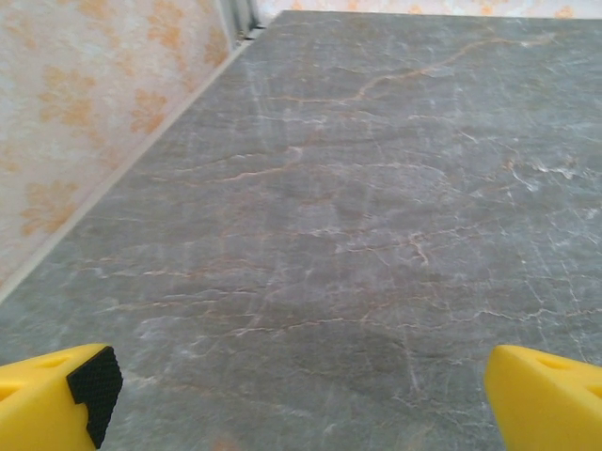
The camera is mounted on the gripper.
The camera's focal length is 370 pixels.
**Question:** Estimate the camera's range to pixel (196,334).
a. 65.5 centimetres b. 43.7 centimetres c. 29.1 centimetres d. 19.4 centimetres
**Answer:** d

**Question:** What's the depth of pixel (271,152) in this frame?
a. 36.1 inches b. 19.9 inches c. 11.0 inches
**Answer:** c

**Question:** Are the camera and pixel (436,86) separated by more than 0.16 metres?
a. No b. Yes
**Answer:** b

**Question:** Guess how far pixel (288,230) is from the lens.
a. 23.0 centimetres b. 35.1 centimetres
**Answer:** a

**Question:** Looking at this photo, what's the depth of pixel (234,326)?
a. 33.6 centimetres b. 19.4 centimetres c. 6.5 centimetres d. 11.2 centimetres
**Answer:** b

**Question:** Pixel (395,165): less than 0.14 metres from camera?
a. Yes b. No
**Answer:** b

